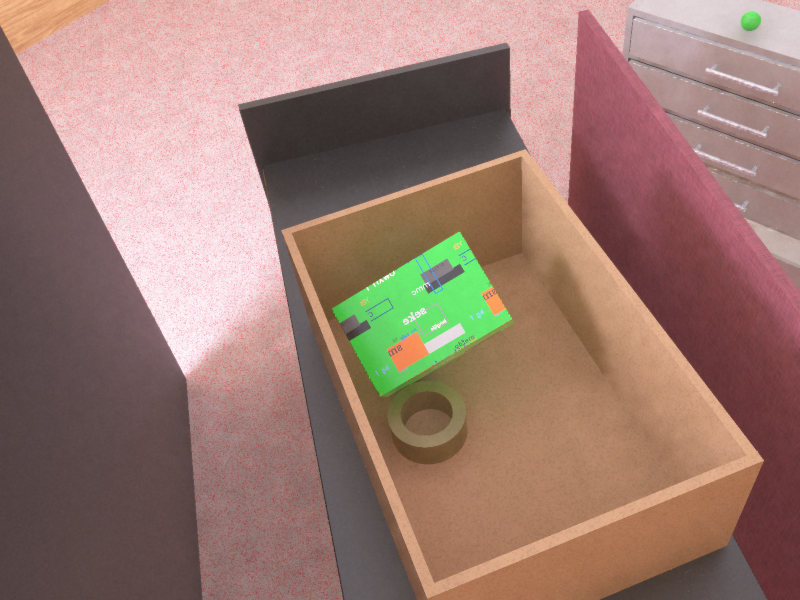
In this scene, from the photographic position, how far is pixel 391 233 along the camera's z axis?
131.6cm

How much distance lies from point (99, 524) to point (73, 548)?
0.404 feet

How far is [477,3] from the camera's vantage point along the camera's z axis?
3182 millimetres

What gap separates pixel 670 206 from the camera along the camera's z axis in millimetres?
1425

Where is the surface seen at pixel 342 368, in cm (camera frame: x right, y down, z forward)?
(-7.3, 8.8, 107.0)

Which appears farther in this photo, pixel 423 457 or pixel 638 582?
pixel 423 457

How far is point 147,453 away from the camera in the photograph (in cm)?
163.3

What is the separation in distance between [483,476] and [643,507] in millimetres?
321

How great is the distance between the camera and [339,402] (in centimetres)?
130.3

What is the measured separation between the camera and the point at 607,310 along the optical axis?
46.28 inches

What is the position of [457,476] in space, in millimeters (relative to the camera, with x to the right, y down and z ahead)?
(82, 252, 1194)

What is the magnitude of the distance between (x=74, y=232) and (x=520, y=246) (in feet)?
2.631

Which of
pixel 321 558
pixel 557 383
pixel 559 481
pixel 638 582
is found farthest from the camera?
pixel 321 558

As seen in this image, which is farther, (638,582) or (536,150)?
(536,150)

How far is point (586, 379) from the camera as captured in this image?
4.187 ft

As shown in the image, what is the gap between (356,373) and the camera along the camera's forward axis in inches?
52.42

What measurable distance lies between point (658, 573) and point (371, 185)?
88.5 centimetres
